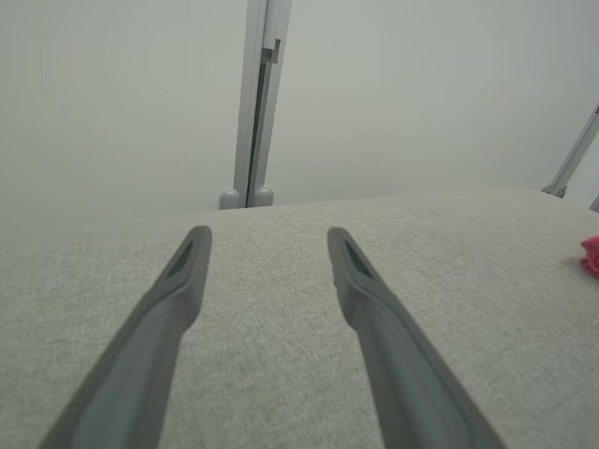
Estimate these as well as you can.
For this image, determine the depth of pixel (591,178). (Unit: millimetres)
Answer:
1027 mm
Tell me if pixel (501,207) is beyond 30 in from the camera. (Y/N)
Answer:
N
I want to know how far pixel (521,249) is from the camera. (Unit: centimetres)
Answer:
28.8 cm
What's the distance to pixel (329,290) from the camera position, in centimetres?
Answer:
19.7 cm
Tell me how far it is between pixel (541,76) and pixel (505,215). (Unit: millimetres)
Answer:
669 mm
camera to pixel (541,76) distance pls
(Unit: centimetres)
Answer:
77.8 cm
